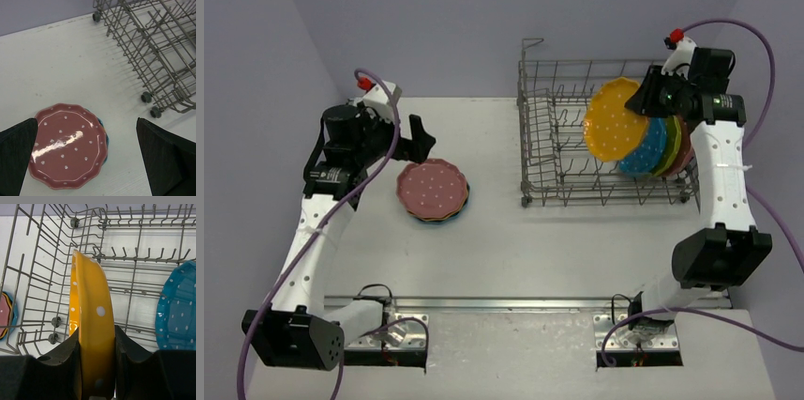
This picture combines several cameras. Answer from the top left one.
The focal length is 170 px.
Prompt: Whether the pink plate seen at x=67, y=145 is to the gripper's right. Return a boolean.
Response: False

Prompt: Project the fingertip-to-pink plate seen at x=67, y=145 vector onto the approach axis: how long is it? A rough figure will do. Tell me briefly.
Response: 0.08 metres along the approach axis.

